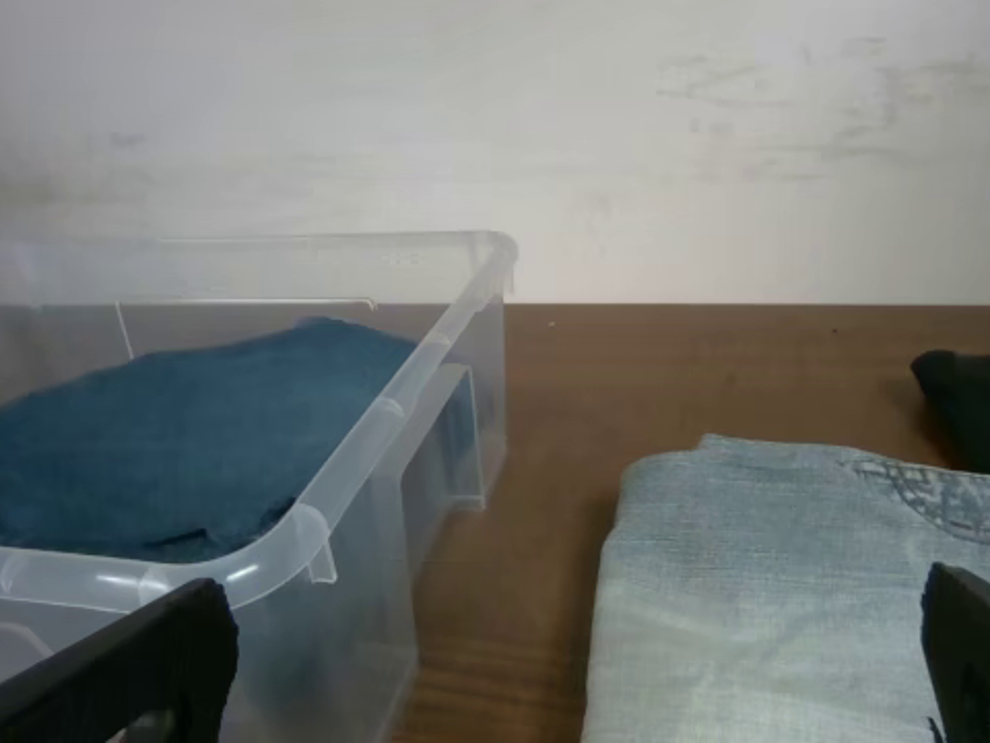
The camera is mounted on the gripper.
How should I move, left or right, to get my gripper in line with the teal garment at pixel (x=147, y=463)?
Left.
The grey jeans at pixel (x=778, y=539) sideways from the fingers: how far?
Right by 0.092 m.
How far must you still advance to be level with the teal garment at pixel (x=147, y=463)?
0.212 m.
